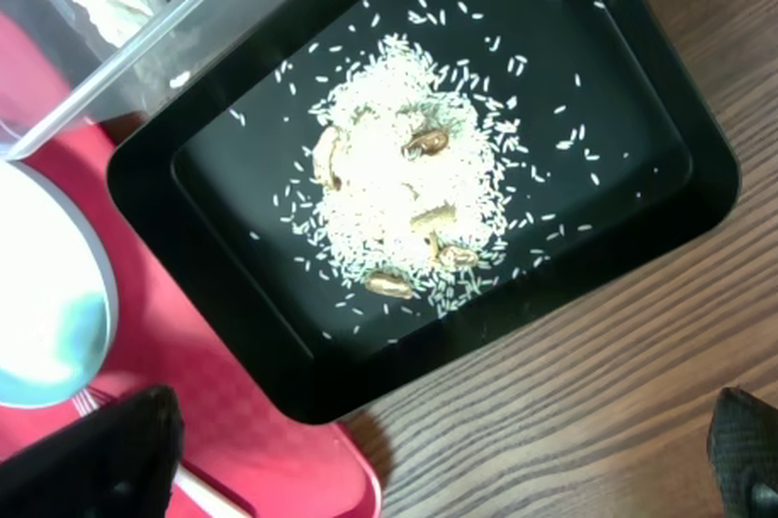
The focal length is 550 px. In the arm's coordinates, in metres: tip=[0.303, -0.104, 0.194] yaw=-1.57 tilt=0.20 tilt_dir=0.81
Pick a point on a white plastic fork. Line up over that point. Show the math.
White plastic fork: pixel (191, 484)
Where the gripper would land: (503, 167)
Gap right in the image ~ -0.207 m
Gap up in the image ~ -0.234 m
Image right, in the arm's axes = (cos(yaw), sin(yaw)) = (cos(-1.57), sin(-1.57)) = (0.001, -1.000)
Image up, in the arm's axes = (-sin(yaw), cos(yaw)) = (1.000, 0.001)
Move = gap right * image right + gap up * image up = -0.207 * (0.001, -1.000) + (-0.234) * (1.000, 0.001) = (-0.234, 0.207) m
Target = tip + move = (0.303, -0.104) + (-0.234, 0.207) = (0.069, 0.103) m
Distance to move = sqrt((-0.234)**2 + 0.207**2) = 0.312 m
Lined up already (within 0.02 m)? 0.312 >= 0.02, so no
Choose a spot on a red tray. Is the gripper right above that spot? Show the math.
Red tray: pixel (289, 467)
Where the gripper would land: (503, 167)
Gap right in the image ~ -0.137 m
Gap up in the image ~ -0.216 m
Image right, in the arm's axes = (cos(yaw), sin(yaw)) = (cos(-1.57), sin(-1.57)) = (0.001, -1.000)
Image up, in the arm's axes = (-sin(yaw), cos(yaw)) = (1.000, 0.001)
Move = gap right * image right + gap up * image up = -0.137 * (0.001, -1.000) + (-0.216) * (1.000, 0.001) = (-0.216, 0.137) m
Target = tip + move = (0.303, -0.104) + (-0.216, 0.137) = (0.087, 0.033) m
Distance to move = sqrt((-0.216)**2 + 0.137**2) = 0.256 m
Lined up (within 0.02 m)? 0.256 >= 0.02, so no
